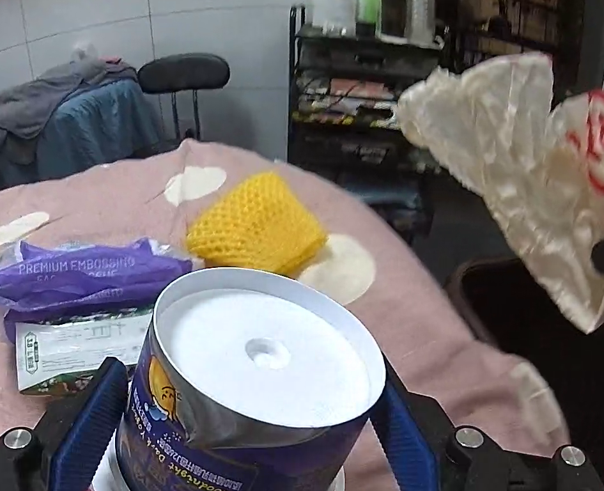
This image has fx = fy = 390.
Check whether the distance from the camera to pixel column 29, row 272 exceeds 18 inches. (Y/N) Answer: N
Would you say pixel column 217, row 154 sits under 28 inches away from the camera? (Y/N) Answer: Y
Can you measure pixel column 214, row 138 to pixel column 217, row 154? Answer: 41.8 inches
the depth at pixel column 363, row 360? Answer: 4.1 inches
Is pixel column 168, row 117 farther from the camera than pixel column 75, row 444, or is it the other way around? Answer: Pixel column 168, row 117
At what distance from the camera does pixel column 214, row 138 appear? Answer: 56.3 inches
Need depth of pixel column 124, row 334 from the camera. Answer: 8.1 inches
